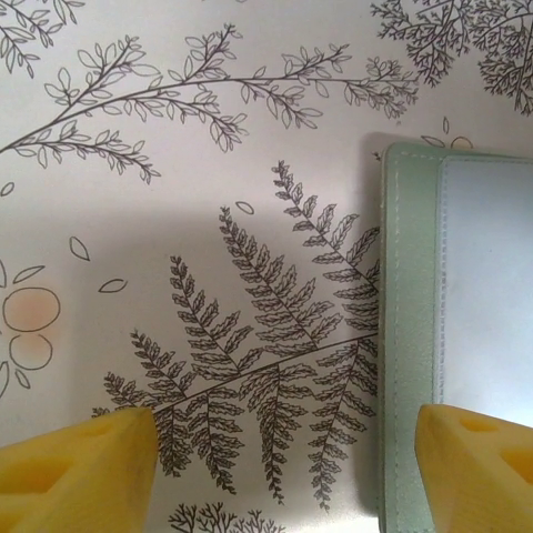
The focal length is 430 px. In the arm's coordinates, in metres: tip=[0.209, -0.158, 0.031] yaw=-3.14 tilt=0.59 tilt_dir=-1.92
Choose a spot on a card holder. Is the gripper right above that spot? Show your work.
Card holder: pixel (461, 302)
Going straight down, the gripper lands at: (270, 405)
Error right in the picture ≈ 0.052 m
Error up in the picture ≈ 0.026 m
Picture right, in the arm's axes = (cos(yaw), sin(yaw)) = (cos(-3.14), sin(-3.14)) = (-1.000, -0.002)
Picture up, in the arm's axes = (-sin(yaw), cos(yaw)) = (0.002, -1.000)
Move = error right * picture right + error up * picture up = 0.052 * (-1.000, -0.002) + 0.026 * (0.002, -1.000) = (-0.052, -0.026) m
New position = tip + move = (0.209, -0.158) + (-0.052, -0.026) = (0.157, -0.184) m
Length of the move = sqrt((-0.052)^2 + (-0.026)^2) = 0.058 m
Lined up (within 0.02 m)? 0.058 >= 0.02, so no
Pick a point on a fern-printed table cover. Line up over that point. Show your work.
Fern-printed table cover: pixel (150, 172)
Going straight down, the gripper lands at: (270, 405)
Error right in the picture ≈ -0.031 m
Error up in the picture ≈ 0.060 m
Picture right, in the arm's axes = (cos(yaw), sin(yaw)) = (cos(-3.14), sin(-3.14)) = (-1.000, -0.002)
Picture up, in the arm's axes = (-sin(yaw), cos(yaw)) = (0.002, -1.000)
Move = error right * picture right + error up * picture up = -0.031 * (-1.000, -0.002) + 0.060 * (0.002, -1.000) = (0.031, -0.060) m
New position = tip + move = (0.209, -0.158) + (0.031, -0.060) = (0.240, -0.218) m
Length of the move = sqrt(0.031^2 + (-0.060)^2) = 0.068 m
Lined up already (within 0.02 m)? 0.068 >= 0.02, so no
